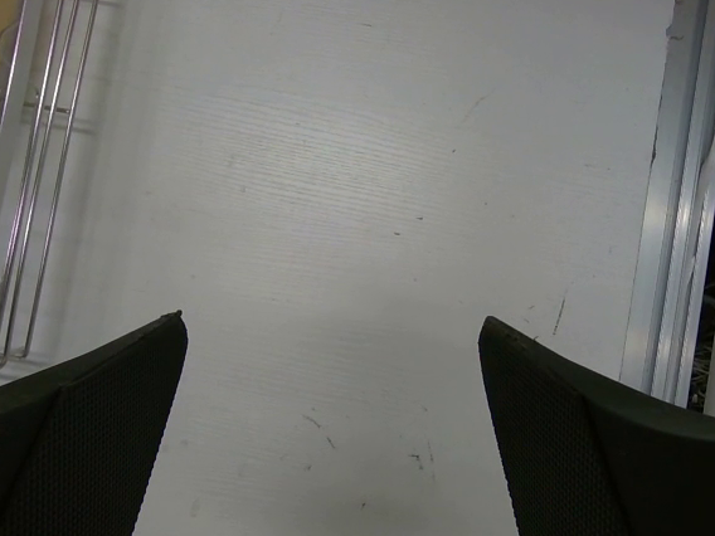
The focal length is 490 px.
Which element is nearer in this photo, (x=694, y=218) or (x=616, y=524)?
(x=616, y=524)

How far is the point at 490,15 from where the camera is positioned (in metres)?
0.399

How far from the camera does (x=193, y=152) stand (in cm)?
39.6

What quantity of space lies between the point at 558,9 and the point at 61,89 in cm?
41.1

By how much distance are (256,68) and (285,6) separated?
5.7cm

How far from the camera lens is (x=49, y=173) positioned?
0.396 meters

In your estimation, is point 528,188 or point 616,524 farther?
point 528,188

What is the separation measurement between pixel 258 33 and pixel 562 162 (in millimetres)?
266

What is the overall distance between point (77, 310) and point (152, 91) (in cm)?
18.8

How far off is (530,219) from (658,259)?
0.110 m

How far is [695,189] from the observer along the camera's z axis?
404 mm

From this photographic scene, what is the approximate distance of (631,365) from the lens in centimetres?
39.0

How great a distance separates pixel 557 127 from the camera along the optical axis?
0.395 metres

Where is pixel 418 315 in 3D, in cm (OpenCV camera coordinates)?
(4.8, 3.7, 38.7)

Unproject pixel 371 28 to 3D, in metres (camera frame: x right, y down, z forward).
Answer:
(0.012, -0.194, 0.400)

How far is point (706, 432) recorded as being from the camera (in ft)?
0.218

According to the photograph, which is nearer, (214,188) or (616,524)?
(616,524)

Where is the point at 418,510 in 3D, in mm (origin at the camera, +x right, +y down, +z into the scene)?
(47, 189, 380)

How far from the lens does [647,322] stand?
0.393 meters

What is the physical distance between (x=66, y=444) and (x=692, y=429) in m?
0.101

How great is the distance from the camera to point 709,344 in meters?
0.404
